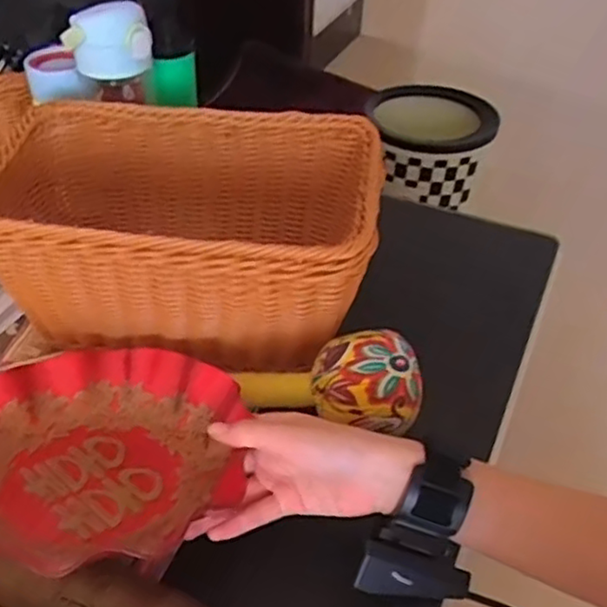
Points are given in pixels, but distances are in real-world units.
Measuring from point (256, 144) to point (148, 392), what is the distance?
0.791 feet

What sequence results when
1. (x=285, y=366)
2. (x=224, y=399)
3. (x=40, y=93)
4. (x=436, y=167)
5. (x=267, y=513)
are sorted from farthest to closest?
(x=436, y=167), (x=40, y=93), (x=285, y=366), (x=224, y=399), (x=267, y=513)

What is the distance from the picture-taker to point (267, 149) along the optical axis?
603 millimetres

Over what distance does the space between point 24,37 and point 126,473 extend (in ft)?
1.54

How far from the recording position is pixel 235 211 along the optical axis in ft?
2.09

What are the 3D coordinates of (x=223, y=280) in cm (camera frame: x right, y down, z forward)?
(-5.4, -1.5, 46.0)

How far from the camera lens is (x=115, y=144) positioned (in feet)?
1.99

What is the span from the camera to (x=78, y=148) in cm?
60.1

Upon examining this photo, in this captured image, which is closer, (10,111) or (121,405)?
(121,405)

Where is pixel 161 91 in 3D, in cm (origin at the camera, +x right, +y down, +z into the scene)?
(-13.5, -19.9, 65.4)

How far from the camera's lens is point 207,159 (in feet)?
2.02

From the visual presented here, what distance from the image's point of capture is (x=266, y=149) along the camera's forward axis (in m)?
0.60

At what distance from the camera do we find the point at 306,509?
418 millimetres

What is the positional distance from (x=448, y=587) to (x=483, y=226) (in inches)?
18.11

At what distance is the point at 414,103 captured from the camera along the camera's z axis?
1.24m

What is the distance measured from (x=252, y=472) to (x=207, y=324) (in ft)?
0.38

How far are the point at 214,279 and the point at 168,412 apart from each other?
103 mm

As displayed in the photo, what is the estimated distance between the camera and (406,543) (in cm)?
40.0

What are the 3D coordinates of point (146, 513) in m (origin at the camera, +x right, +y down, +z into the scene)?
(-0.097, 0.130, 0.407)

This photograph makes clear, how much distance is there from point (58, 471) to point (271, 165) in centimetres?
32.0

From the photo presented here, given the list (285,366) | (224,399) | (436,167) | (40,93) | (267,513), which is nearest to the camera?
(267,513)

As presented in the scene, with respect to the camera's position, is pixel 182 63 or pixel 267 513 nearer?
pixel 267 513

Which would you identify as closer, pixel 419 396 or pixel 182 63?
pixel 419 396
